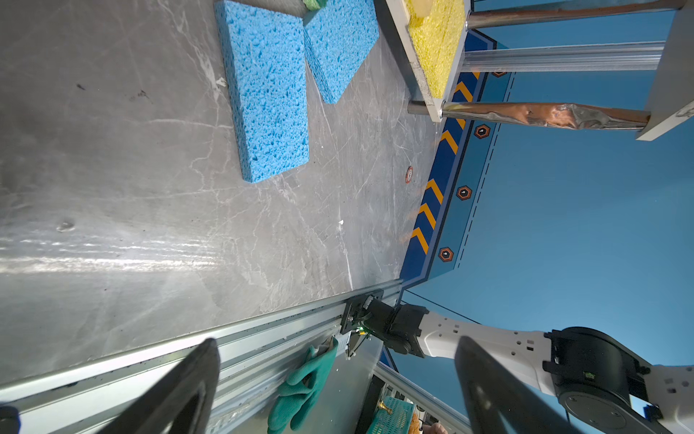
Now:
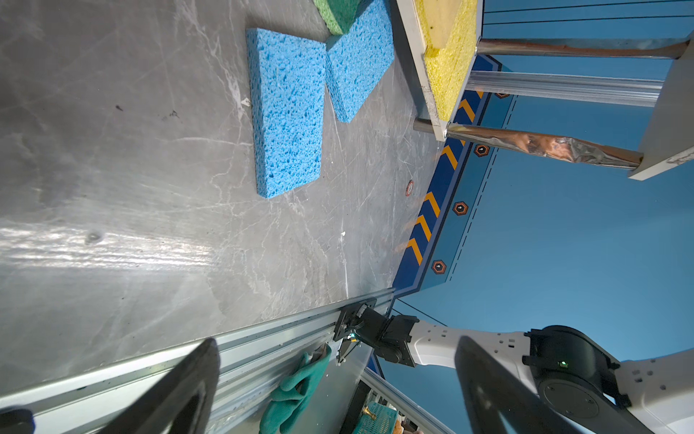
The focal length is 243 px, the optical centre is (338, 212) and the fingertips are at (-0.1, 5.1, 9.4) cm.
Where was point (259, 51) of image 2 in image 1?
[229, 25]
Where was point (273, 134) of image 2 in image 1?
[253, 114]
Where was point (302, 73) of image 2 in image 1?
[279, 49]
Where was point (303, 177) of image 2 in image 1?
[290, 161]
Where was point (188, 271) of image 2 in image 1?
[174, 261]
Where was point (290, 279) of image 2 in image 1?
[287, 269]
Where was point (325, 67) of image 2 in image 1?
[303, 43]
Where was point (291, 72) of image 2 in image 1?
[266, 48]
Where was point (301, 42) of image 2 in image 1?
[275, 16]
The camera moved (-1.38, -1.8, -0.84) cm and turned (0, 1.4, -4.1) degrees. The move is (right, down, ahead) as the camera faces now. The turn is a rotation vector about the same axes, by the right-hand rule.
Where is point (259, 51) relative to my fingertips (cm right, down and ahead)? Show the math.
Match in image 1: (229, 25)
Lens distortion: small
Without the rotation = (229, 25) rotated by (0, -1.4, 4.1) degrees = (236, 15)
Shift in y = 15 - 51 = -36 px
Pixels from centre = 15 - 212 = -197 px
Depth = (focal length × move down - pixels from centre × move ahead) / shift = (243 × (-1.8) - (-197) × (-0.84)) / (-36) = (-437.4 - 165.48) / (-36) = -602.88 / (-36) = 16.7 cm
Right of the camera ≈ -5.4 cm
Down from the camera ≈ -10.4 cm
From the fingertips = (right, down, depth) - fingertips = (-5.4, -10.4, 16.7) - (-0.1, 5.1, 9.4) = (-5.3, -15.5, 7.3) cm
Would the fingertips close on that exact spot? no
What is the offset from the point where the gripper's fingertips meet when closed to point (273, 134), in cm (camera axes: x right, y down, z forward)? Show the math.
Match in image 1: (253, 114)
Lens distortion: small
Without the rotation = (253, 114) rotated by (0, -1.4, 4.1) degrees = (254, 107)
Shift in y = 107 - 134 = -27 px
Pixels from centre = 107 - 212 = -105 px
Depth = (focal length × move down - pixels from centre × move ahead) / shift = (243 × (-1.8) - (-105) × (-0.84)) / (-27) = (-437.4 - 88.2) / (-27) = -525.6 / (-27) = 19.5 cm
Right of the camera ≈ -5.2 cm
Down from the camera ≈ -5.8 cm
From the fingertips = (right, down, depth) - fingertips = (-5.2, -5.8, 19.5) - (-0.1, 5.1, 9.4) = (-5.1, -10.9, 10.1) cm
Would the fingertips close on that exact spot? no
